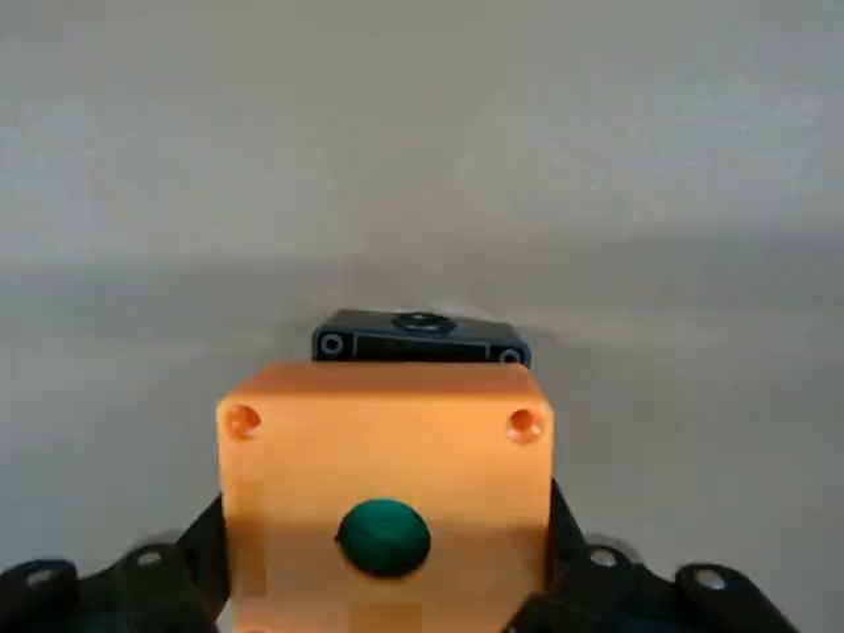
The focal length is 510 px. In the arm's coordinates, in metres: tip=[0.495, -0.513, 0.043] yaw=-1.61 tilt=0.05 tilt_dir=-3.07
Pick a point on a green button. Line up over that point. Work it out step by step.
Green button: at (383, 537)
Where the gripper would land: (397, 489)
Error right in the image ~ 0.000 m
Error up in the image ~ 0.008 m (measured in the arm's xy plane; from this camera angle, the point appears below the landing spot)
Image right, in the arm's axes = (cos(yaw), sin(yaw)) = (cos(-1.61), sin(-1.61)) = (-0.039, -0.999)
Image up, in the arm's axes = (-sin(yaw), cos(yaw)) = (0.999, -0.039)
Move = error right * image right + error up * image up = 0.000 * (-0.039, -0.999) + 0.008 * (0.999, -0.039) = (0.008, 0.000) m
Goal = tip + move = (0.495, -0.513) + (0.008, 0.000) = (0.503, -0.513) m
Length of the move = sqrt(0.008**2 + 0.000**2) = 0.008 m
Lined up to begin with (within 0.02 m)? 0.008 < 0.02, so yes
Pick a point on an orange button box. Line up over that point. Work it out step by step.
Orange button box: at (385, 454)
Where the gripper would land: (397, 489)
Error right in the image ~ 0.001 m
Error up in the image ~ 0.028 m
Image right, in the arm's axes = (cos(yaw), sin(yaw)) = (cos(-1.61), sin(-1.61)) = (-0.039, -0.999)
Image up, in the arm's axes = (-sin(yaw), cos(yaw)) = (0.999, -0.039)
Move = error right * image right + error up * image up = 0.001 * (-0.039, -0.999) + 0.028 * (0.999, -0.039) = (0.028, -0.002) m
Goal = tip + move = (0.495, -0.513) + (0.028, -0.002) = (0.523, -0.515) m
Length of the move = sqrt(0.028**2 + (-0.002)**2) = 0.028 m
Lined up to begin with (within 0.02 m)? 0.028 >= 0.02, so no
